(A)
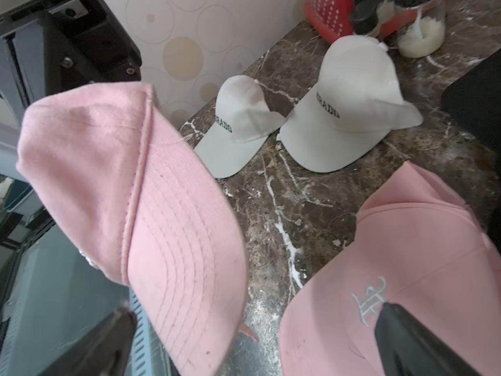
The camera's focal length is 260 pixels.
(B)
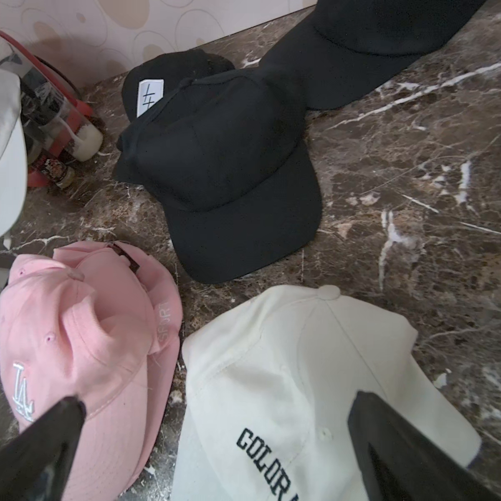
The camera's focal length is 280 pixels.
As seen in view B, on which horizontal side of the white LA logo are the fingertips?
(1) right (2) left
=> 1
